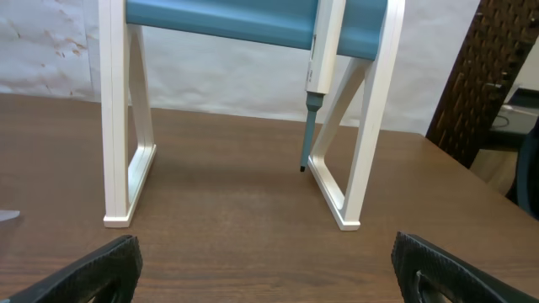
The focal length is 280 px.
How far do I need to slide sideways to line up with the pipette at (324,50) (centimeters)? Estimate: 5.1 cm right.
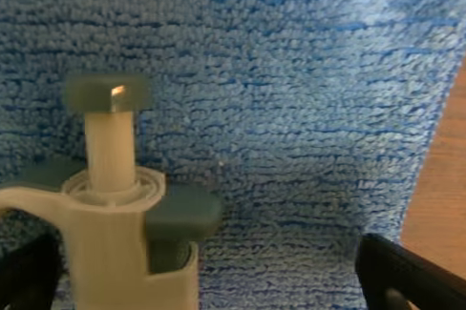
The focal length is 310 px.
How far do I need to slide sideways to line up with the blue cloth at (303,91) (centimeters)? Estimate: 2.7 cm right.
